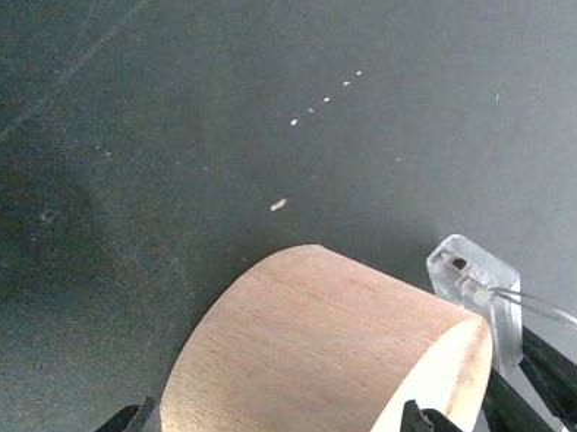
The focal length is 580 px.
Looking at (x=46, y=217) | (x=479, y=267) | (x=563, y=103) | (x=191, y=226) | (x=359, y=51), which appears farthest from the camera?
(x=563, y=103)

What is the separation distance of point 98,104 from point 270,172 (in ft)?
0.164

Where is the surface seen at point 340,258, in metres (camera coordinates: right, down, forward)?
(0.014, 0.011, 0.153)

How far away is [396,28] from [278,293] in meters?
0.081

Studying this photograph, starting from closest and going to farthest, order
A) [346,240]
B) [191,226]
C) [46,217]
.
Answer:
1. [46,217]
2. [191,226]
3. [346,240]

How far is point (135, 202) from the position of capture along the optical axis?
110mm

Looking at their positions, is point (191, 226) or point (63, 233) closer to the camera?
point (63, 233)

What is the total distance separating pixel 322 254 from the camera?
0.154 meters

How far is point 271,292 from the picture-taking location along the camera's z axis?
135 mm

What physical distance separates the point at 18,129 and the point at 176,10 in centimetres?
3.6

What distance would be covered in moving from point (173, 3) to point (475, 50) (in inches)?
5.27

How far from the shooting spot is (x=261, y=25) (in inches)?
4.79

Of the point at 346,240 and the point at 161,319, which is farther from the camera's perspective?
the point at 346,240

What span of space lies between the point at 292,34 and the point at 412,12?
52 millimetres

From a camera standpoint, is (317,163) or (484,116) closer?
(317,163)

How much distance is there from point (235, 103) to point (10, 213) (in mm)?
51

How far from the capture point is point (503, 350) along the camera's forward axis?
247 mm

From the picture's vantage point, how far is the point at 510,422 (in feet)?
0.804

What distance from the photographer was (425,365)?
0.118 m

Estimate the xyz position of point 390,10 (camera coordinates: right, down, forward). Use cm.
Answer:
(2.7, -5.5, 15.6)

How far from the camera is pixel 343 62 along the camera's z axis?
0.147m

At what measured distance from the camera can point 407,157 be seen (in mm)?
190

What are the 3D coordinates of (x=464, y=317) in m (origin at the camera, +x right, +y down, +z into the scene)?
(0.040, 0.023, 0.129)
